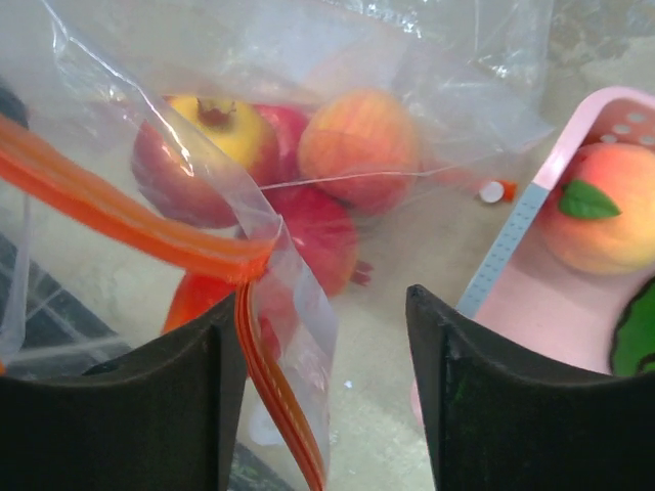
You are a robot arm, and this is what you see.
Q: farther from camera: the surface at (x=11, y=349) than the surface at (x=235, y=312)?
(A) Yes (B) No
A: (A) Yes
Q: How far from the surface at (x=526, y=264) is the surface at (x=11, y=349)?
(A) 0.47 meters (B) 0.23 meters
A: (A) 0.47 meters
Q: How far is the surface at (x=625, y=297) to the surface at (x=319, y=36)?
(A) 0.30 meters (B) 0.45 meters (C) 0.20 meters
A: (A) 0.30 meters
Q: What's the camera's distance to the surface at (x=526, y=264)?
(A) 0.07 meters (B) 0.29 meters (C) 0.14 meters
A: (B) 0.29 meters
